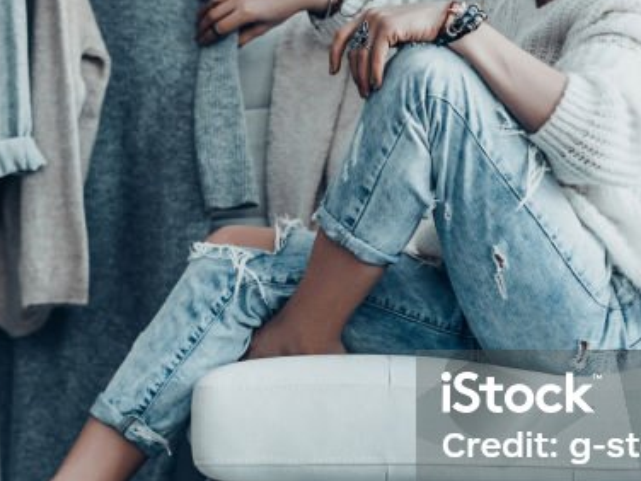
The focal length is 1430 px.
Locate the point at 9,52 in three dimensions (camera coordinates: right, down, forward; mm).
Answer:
(-399, -242, 1813)

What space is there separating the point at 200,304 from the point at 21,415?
518 mm

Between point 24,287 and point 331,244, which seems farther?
point 24,287

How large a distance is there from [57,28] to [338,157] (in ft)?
1.44

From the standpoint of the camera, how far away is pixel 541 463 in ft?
4.87

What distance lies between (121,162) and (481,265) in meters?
0.64

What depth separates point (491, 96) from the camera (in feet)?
5.00

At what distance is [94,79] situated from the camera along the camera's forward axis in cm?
192

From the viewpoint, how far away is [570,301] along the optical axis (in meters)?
1.53

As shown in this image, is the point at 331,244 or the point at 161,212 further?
the point at 161,212

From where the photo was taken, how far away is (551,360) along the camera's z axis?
5.06ft

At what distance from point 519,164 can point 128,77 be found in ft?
2.18

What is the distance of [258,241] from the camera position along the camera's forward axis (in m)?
1.69

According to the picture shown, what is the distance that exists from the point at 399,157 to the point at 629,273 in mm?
298

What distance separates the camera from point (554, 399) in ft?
4.91

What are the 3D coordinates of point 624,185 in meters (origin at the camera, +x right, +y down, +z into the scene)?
(0.33, -0.06, 1.56)

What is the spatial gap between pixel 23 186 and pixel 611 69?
2.49 ft

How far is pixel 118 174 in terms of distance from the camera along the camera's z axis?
6.45ft

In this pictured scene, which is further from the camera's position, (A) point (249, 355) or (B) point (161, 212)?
(B) point (161, 212)

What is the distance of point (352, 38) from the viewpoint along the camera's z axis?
65.2 inches

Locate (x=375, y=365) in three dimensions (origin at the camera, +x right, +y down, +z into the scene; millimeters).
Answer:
(58, 132, 1516)
